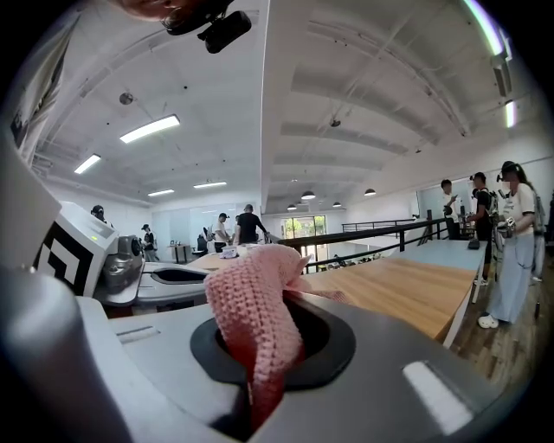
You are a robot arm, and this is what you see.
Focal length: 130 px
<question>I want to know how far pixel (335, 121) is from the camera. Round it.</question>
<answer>Maybe 190 cm.</answer>
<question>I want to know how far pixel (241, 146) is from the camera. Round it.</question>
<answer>Maybe 381 cm.</answer>
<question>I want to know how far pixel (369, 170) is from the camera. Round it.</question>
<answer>Maybe 517 cm.</answer>
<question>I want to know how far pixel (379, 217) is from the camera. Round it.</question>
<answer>Maybe 538 cm.</answer>
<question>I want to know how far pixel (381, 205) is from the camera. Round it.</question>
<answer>Maybe 524 cm.</answer>
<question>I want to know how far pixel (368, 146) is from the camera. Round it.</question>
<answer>Maybe 374 cm.</answer>
